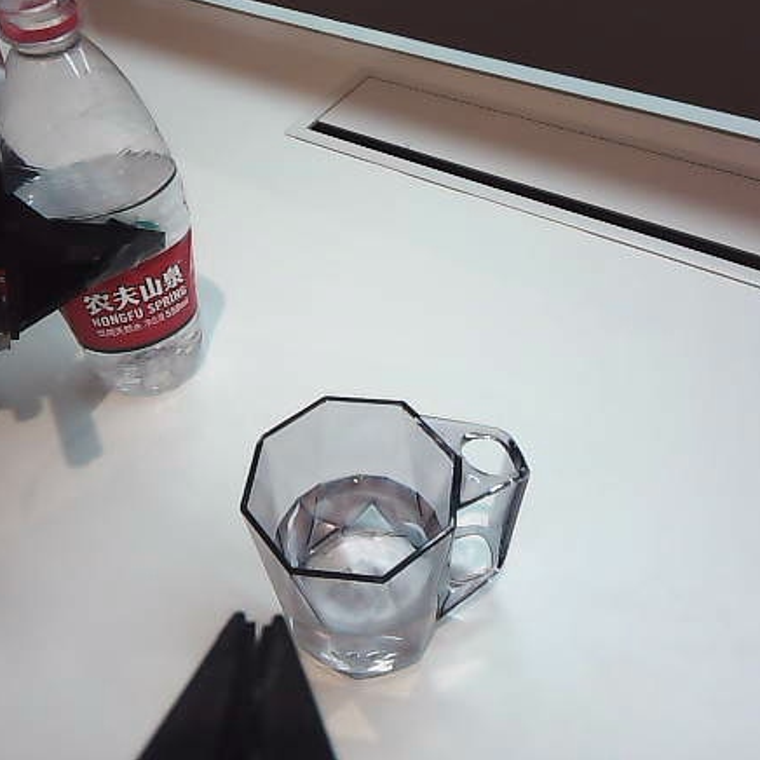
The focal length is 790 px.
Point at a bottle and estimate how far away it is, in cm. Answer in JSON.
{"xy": [84, 150], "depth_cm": 34.8}
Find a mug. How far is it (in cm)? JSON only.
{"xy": [379, 527], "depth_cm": 37.0}
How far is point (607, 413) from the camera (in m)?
0.43
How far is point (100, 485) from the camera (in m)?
0.42
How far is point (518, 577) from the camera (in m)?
0.37
